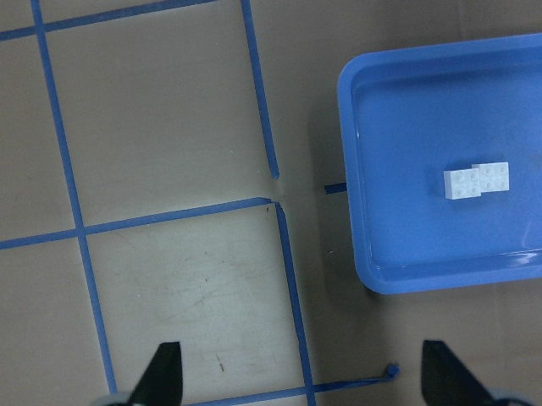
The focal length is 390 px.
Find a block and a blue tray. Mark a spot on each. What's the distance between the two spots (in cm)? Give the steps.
Block: pixel (461, 183), depth: about 44.2 cm
Blue tray: pixel (428, 110), depth: about 45.6 cm
Gap in the image plane: about 9.2 cm
Depth gap = 45.6 - 44.2 = 1.4 cm
Total distance = sqrt(gap in the image plane^2 + depth gap^2) = sqrt(9.2^2 + 1.4^2) = 9.3 cm
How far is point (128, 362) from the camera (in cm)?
48.7
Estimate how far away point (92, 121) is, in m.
0.466
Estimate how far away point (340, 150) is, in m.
0.463
